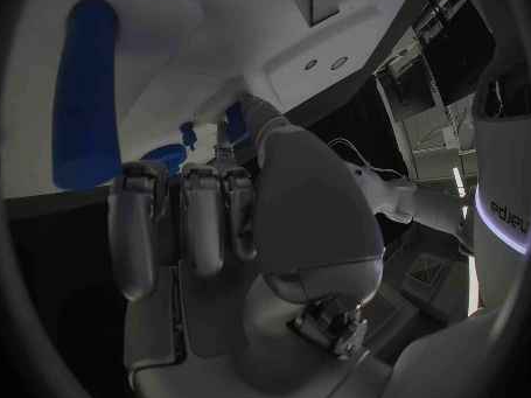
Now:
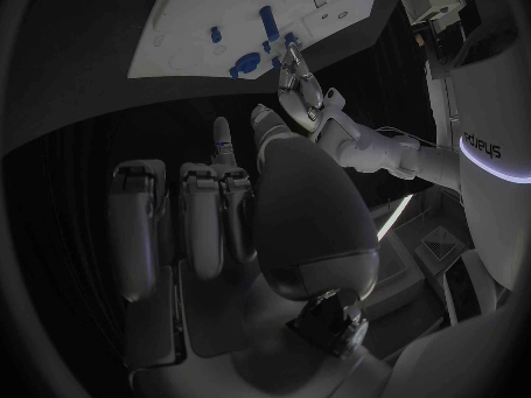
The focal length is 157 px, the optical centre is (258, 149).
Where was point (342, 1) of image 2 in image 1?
[349, 30]
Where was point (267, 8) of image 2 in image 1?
[106, 11]
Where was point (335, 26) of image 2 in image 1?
[319, 84]
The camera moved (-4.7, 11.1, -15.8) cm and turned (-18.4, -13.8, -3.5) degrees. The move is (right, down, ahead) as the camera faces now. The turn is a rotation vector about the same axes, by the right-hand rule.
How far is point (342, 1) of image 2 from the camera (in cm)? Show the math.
Same point in image 1: (349, 30)
Lens distortion: too large to triangulate
Depth ≈ 21.3 cm
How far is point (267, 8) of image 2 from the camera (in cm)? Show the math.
Same point in image 1: (106, 11)
Lens distortion: too large to triangulate
Depth ≈ 18.0 cm
